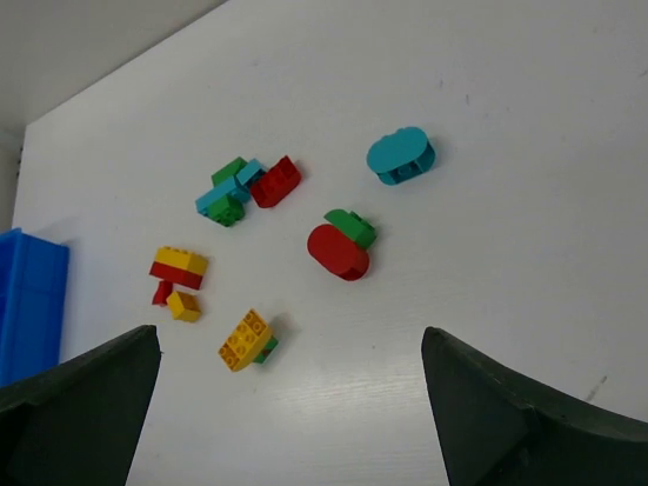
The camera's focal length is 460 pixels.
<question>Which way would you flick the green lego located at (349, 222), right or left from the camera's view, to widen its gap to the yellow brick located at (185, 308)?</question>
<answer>right</answer>
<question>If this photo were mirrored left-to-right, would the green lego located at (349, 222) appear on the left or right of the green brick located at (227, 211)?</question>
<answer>left</answer>
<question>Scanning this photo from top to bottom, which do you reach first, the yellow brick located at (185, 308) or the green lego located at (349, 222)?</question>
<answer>the green lego</answer>
